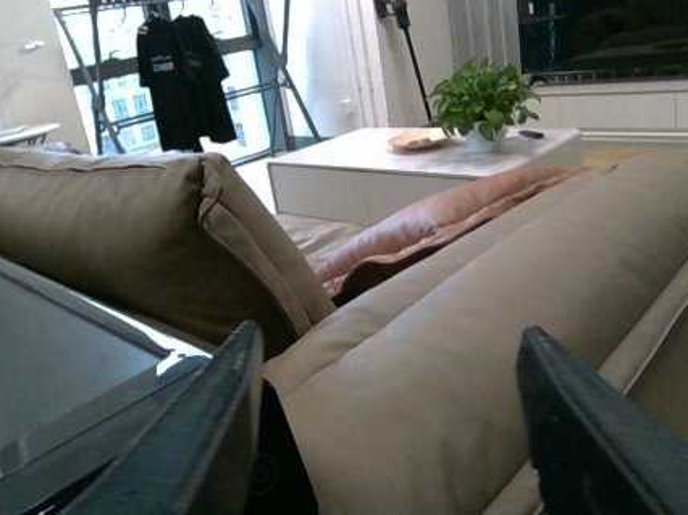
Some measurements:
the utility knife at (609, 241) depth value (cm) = Can't see any utility knife.
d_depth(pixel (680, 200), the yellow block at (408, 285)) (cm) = Can't see any yellow block.
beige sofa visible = Yes.
